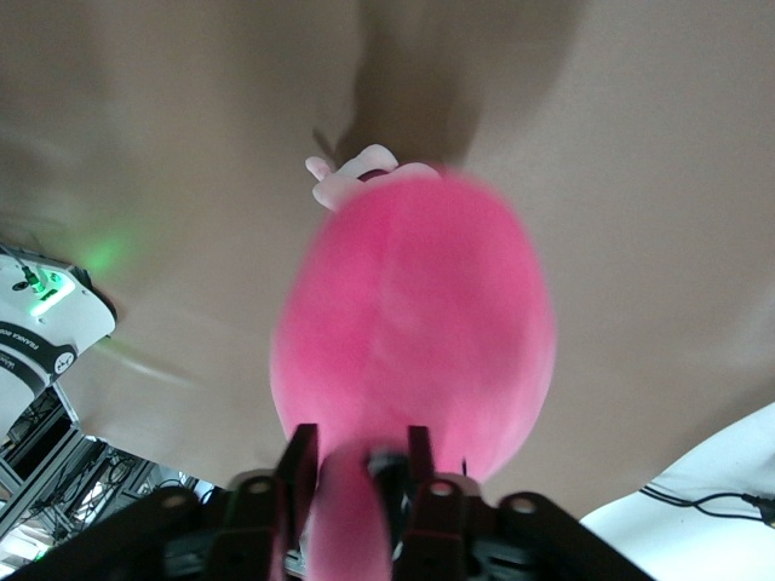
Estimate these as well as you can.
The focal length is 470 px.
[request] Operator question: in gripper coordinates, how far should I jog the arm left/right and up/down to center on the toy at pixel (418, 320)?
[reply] Right: 2.1 centimeters / up: 5.1 centimeters
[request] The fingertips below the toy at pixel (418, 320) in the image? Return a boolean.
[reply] True
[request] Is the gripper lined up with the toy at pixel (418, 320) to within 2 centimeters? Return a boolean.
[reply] False
